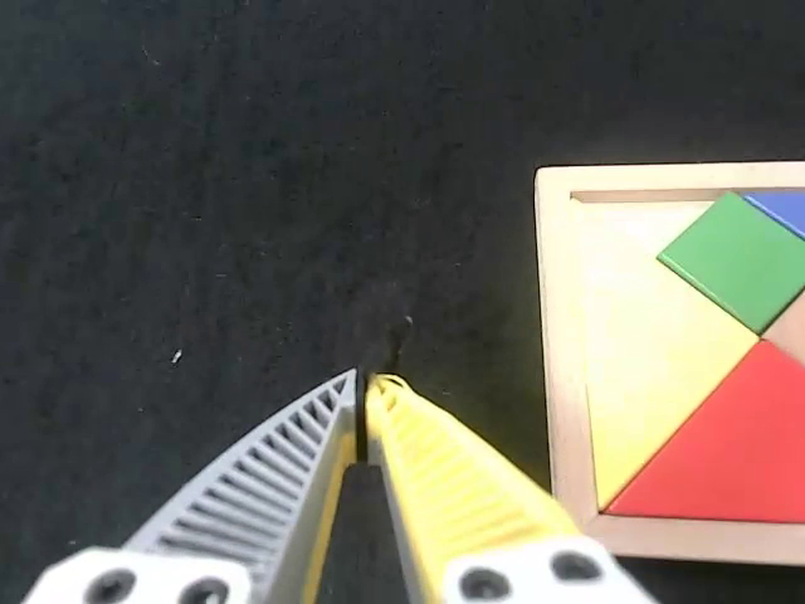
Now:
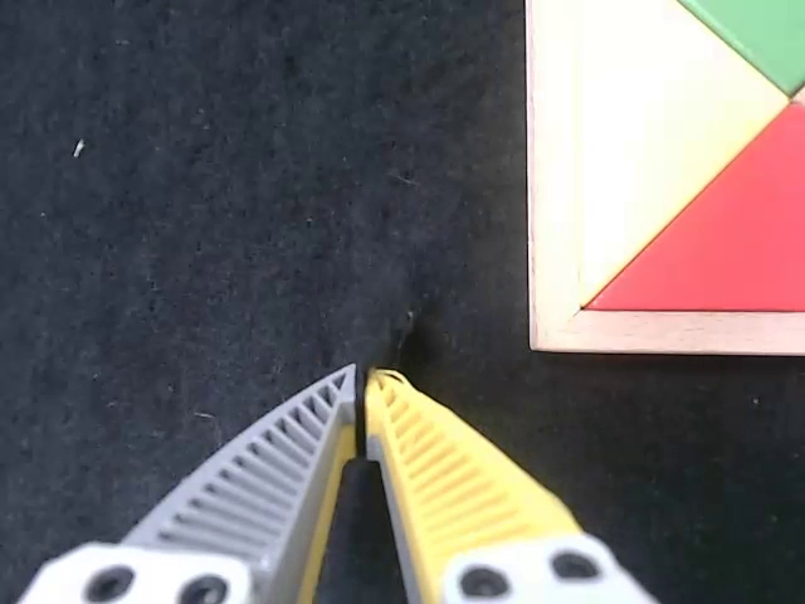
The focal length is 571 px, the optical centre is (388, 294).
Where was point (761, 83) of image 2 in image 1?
[735, 324]
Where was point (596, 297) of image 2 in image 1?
[613, 502]
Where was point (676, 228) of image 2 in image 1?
[677, 443]
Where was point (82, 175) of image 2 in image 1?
[175, 377]
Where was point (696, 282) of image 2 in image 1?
[700, 493]
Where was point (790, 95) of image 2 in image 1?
[759, 333]
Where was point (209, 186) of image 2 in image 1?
[279, 390]
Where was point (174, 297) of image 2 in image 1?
hidden
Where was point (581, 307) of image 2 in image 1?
[600, 511]
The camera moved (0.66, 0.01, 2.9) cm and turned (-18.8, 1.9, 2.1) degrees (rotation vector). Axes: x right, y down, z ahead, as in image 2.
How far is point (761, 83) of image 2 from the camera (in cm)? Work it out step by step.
In image 1: (735, 324)
Lens distortion: small
Corrected for the turn = (735, 324) rotated by (18.8, -1.9, -2.1) degrees = (720, 121)
Disparity in x = 720 - 761 = -41 px
Pixels from centre = 720 - 388 = 332 px
Depth = (focal length × move right - pixels from centre × move ahead) / disparity = (571 × 0.66 - 332 × 2.9) / (-41) = (376.86 - 962.8) / (-41) = -585.94 / (-41) = 14.3 cm
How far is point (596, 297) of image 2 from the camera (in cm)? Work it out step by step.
In image 1: (613, 502)
Lens distortion: small
Corrected for the turn = (613, 502) rotated by (18.8, -1.9, -2.1) degrees = (583, 298)
Disparity in x = 583 - 596 = -13 px
Pixels from centre = 583 - 388 = 195 px
Depth = (focal length × move right - pixels from centre × move ahead) / disparity = (571 × 0.66 - 195 × 2.9) / (-13) = (376.86 - 565.5) / (-13) = -188.64 / (-13) = 14.5 cm
